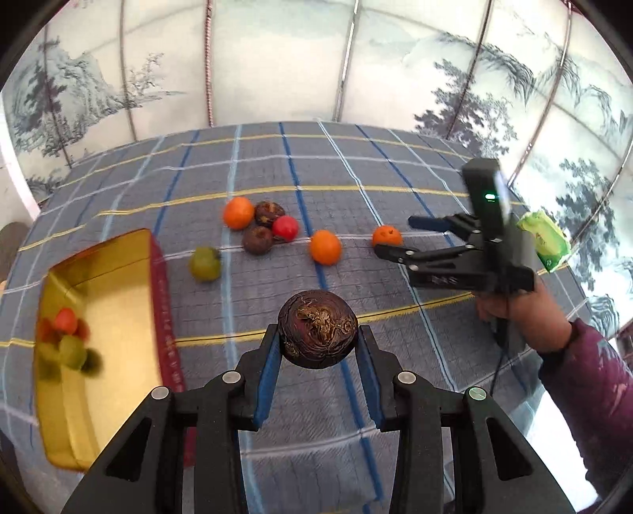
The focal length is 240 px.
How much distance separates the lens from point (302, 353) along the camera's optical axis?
104 mm

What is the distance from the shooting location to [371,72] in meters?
0.666

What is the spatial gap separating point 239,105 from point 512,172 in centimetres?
129.2

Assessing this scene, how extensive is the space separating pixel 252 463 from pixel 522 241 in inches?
10.85

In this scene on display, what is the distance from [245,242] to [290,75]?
0.767 metres

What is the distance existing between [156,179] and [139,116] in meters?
0.798

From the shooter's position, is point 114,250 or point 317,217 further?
point 317,217

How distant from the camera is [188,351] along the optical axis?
0.192 metres

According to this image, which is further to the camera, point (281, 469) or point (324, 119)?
point (324, 119)

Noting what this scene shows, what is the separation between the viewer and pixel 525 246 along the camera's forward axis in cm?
14.1

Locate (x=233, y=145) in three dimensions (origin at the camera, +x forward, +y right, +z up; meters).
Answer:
(0.431, -0.171, 0.249)

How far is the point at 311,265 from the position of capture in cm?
26.9

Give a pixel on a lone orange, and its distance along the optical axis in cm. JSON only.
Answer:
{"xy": [324, 247], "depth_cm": 25.2}

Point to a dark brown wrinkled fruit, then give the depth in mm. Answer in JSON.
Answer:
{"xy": [318, 327], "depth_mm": 107}

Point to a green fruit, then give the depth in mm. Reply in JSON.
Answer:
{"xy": [204, 263], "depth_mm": 221}

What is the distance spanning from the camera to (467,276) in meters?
0.176

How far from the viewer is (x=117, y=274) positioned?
22.2 cm

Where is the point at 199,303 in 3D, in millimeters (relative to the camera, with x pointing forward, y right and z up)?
(223, -118, -36)

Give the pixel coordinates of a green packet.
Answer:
[544, 241]

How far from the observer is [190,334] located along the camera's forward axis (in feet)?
0.664

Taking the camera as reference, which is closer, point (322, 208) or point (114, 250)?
point (114, 250)
